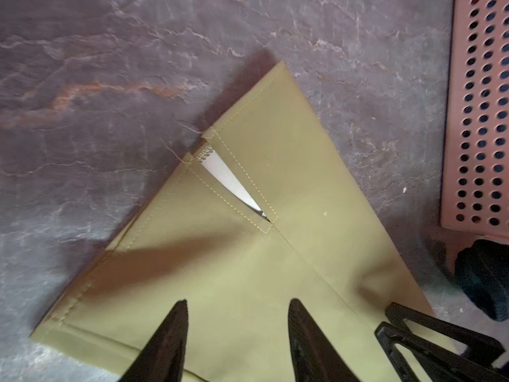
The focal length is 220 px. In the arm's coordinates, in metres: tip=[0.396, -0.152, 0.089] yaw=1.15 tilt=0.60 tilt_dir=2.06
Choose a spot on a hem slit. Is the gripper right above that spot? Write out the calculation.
Hem slit: at (229, 179)
Spot straight below the gripper: (199, 263)
Offset right in the image ~ 0.023 m
Offset up in the image ~ 0.059 m
Image right, in the arm's axes = (cos(yaw), sin(yaw)) = (cos(1.15), sin(1.15)) = (0.408, 0.913)
Image up, in the arm's axes = (-sin(yaw), cos(yaw)) = (-0.913, 0.408)
Move = offset right * image right + offset up * image up = 0.023 * (0.408, 0.913) + 0.059 * (-0.913, 0.408) = (-0.044, 0.045) m
Target = tip + move = (0.396, -0.152) + (-0.044, 0.045) = (0.352, -0.107) m
Length of the move = sqrt((-0.044)**2 + 0.045**2) = 0.063 m
Lined up (within 0.02 m)? 0.063 >= 0.02, so no
